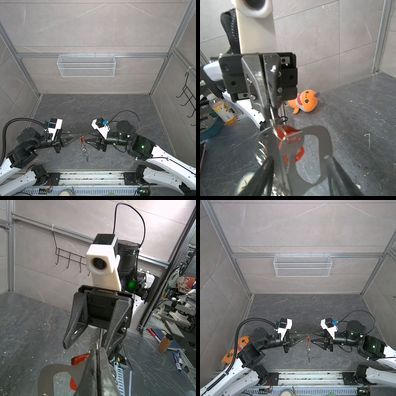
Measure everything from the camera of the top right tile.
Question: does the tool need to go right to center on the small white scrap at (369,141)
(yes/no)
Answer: yes

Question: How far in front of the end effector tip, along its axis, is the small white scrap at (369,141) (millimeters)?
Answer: about 252 mm

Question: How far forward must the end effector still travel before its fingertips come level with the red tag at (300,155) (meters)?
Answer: about 0.007 m

